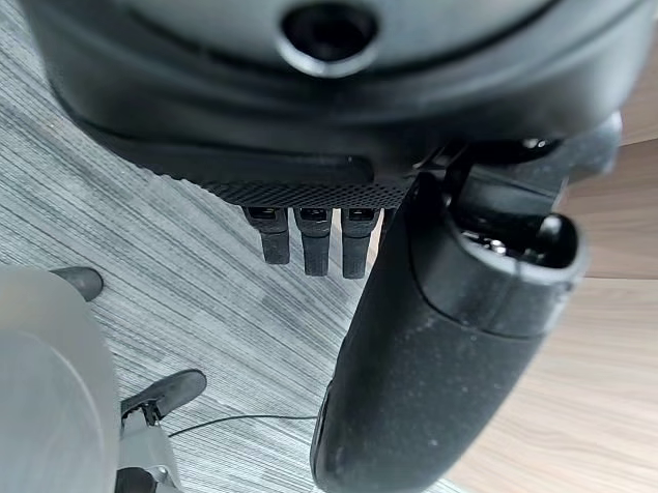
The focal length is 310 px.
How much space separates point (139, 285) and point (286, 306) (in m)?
0.31

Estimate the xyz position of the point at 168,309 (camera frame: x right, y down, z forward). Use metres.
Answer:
(-0.313, 0.123, 0.628)

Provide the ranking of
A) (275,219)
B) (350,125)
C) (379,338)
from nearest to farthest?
(350,125), (379,338), (275,219)

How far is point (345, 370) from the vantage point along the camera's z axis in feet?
0.30

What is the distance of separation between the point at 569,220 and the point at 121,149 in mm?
89

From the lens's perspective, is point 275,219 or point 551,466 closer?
point 275,219

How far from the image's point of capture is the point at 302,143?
58 mm

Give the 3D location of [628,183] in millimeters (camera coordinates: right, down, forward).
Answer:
(561, -118, 569)

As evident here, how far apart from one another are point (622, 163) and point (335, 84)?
0.81 meters

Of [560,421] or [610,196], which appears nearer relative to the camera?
[560,421]

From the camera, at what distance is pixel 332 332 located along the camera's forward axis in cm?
84.4

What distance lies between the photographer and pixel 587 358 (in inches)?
18.77

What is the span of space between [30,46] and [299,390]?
832mm

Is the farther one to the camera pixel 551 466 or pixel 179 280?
pixel 179 280

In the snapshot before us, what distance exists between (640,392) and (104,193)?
2.941ft

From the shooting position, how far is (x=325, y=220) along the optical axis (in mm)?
147

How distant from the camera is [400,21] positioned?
42 millimetres

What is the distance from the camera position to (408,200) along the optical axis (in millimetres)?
72

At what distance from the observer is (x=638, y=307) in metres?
0.46

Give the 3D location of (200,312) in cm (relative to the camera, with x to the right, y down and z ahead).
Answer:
(-26.4, 13.6, 65.8)

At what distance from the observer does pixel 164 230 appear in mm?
620

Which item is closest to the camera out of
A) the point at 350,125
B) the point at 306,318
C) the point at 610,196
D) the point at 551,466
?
the point at 350,125

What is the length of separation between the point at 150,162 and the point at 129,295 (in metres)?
0.63
